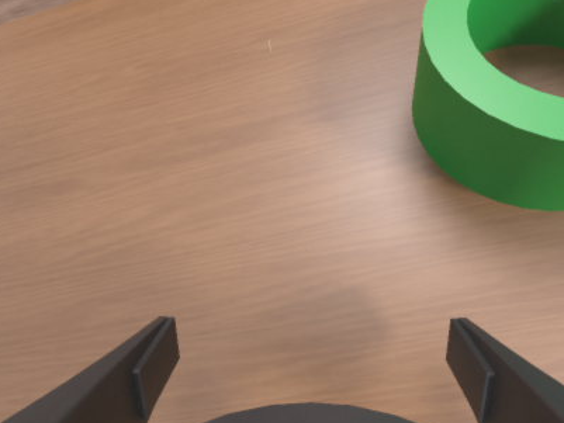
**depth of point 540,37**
14.8cm.

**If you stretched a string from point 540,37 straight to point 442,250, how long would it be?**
12.0cm.

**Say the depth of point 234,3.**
22.7cm.

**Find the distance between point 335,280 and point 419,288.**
3.4cm.

